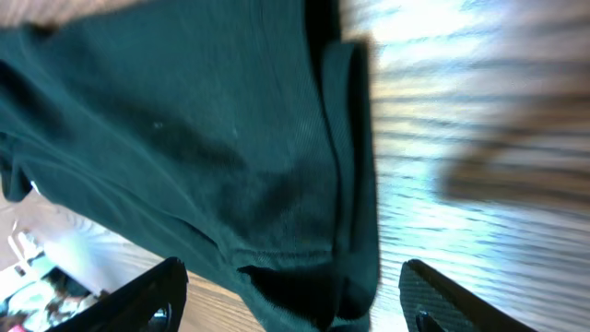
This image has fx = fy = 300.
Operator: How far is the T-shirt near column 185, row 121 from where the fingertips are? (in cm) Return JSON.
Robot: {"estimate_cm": 9.1}
